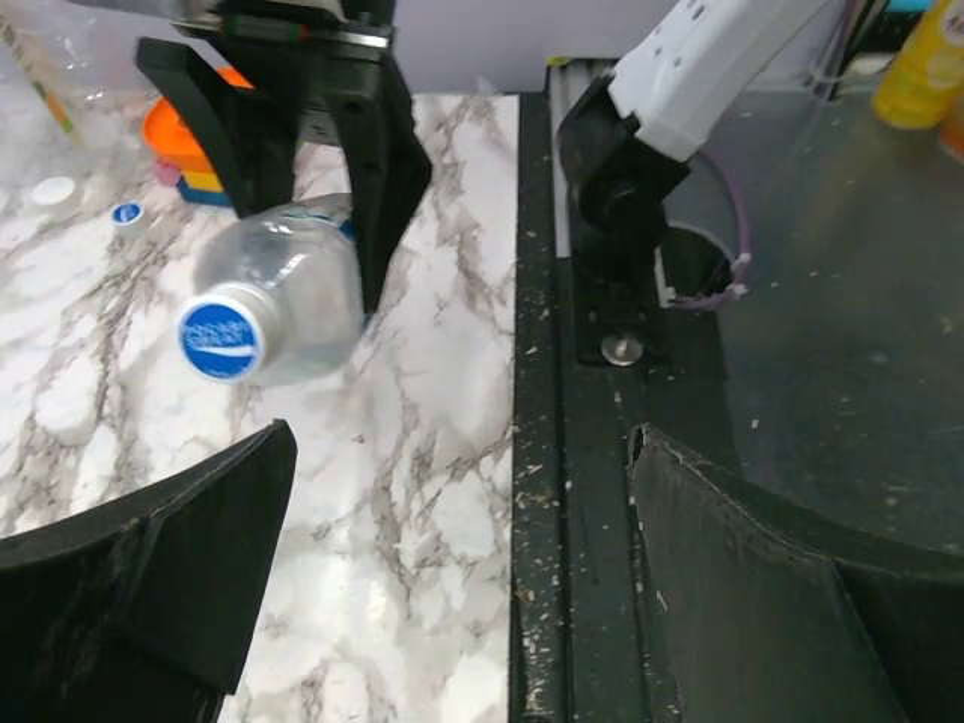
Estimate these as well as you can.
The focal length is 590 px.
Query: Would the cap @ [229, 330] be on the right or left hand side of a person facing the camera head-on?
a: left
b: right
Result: b
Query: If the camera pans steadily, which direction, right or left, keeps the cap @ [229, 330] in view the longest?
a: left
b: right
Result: a
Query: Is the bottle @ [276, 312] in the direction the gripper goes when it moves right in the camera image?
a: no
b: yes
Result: a
